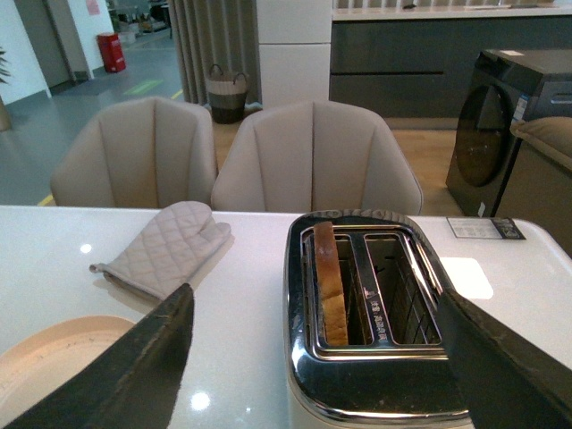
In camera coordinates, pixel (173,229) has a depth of 67.7cm.
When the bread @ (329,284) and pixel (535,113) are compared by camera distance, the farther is pixel (535,113).
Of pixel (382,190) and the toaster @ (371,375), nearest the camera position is the toaster @ (371,375).
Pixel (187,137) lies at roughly 93.0cm from the camera.
